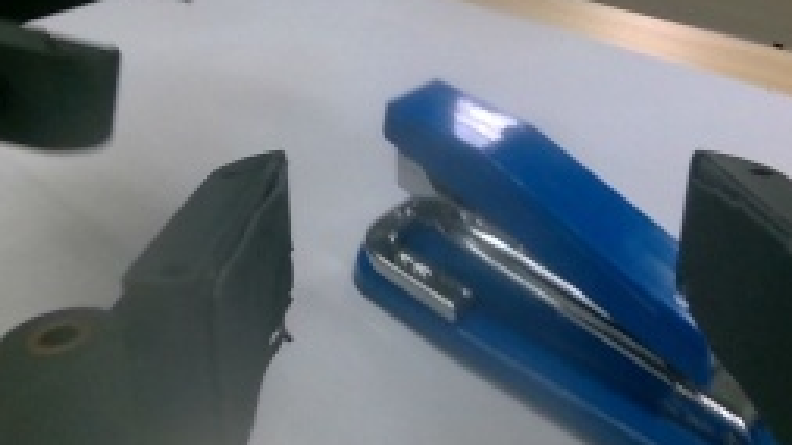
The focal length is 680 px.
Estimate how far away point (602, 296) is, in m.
0.169
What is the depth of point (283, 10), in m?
0.435
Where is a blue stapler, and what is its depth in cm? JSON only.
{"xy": [514, 261], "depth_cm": 19.3}
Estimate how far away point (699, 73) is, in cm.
33.9
